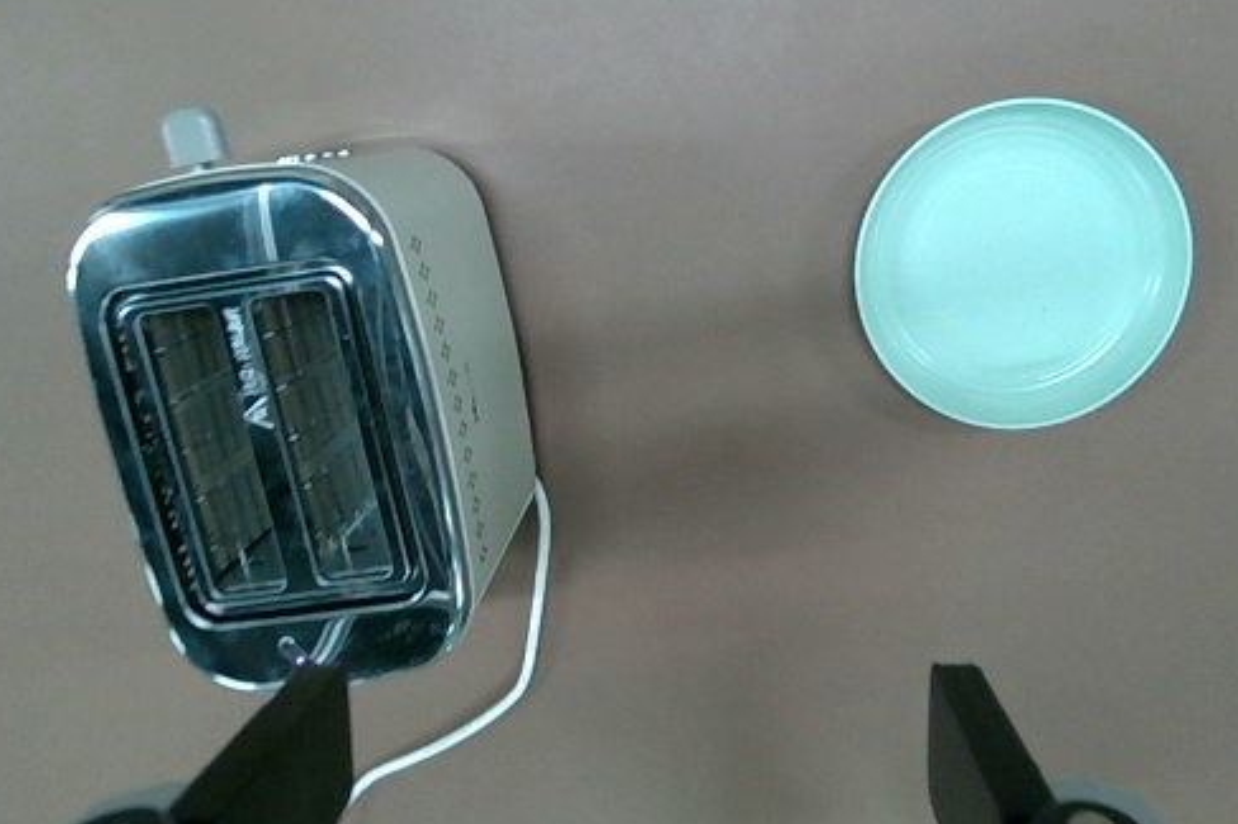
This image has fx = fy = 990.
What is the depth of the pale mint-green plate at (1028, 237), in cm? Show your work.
Actual span ≈ 19.9 cm
Opposite edges: (856, 263), (1191, 263)
Apparent span = 1191 - 856 = 335 px
Depth = focal length · actual span / apparent span = 990 · 19.9 / 335 = 58.8 cm
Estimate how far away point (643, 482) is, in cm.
63.9
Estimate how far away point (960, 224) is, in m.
0.59
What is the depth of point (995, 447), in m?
0.63
